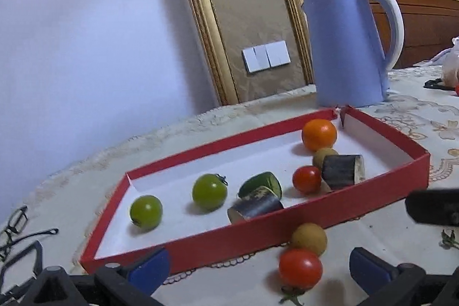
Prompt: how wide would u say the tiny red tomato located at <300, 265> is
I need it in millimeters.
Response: The tiny red tomato located at <300, 265>: about 27 mm.

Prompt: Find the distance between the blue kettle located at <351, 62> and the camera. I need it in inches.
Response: The camera is 16.9 in from the blue kettle located at <351, 62>.

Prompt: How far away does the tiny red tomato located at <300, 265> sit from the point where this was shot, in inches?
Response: Looks like 6.2 in.

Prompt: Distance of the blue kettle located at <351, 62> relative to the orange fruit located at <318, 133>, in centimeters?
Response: Best guess: 21.3 cm.

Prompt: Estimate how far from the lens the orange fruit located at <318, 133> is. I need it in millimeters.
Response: Close to 313 mm.

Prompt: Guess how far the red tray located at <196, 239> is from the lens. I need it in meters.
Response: I'd estimate 0.185 m.

